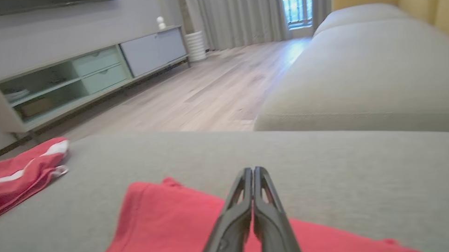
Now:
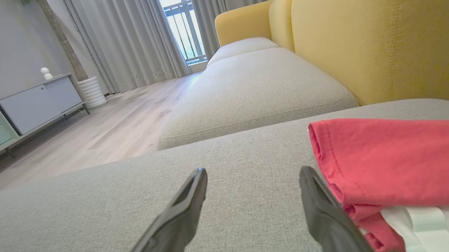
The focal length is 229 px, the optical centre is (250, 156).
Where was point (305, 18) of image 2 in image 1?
out of view
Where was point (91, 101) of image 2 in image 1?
[193, 55]
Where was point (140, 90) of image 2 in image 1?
[238, 50]
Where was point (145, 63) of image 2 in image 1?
[248, 22]
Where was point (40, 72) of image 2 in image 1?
[155, 21]
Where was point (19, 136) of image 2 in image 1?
[132, 78]
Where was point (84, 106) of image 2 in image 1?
[187, 59]
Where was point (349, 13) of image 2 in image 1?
out of view
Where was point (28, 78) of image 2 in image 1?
[145, 25]
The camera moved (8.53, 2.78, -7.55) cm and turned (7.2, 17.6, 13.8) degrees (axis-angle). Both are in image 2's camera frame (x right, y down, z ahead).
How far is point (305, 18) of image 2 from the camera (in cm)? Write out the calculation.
Same point in image 1: out of view, so can't triangulate
Depth ≈ 102.7 cm
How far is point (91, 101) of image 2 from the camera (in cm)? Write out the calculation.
Same point in image 1: (193, 55)
Lens distortion: small
With the camera's turn undone = (193, 55) rotated by (-7.2, -17.6, -13.8) degrees = (92, 102)
Disparity in x = 92 - 91 = 1 px, too small to triangulate
Depth ≈ 286.8 cm
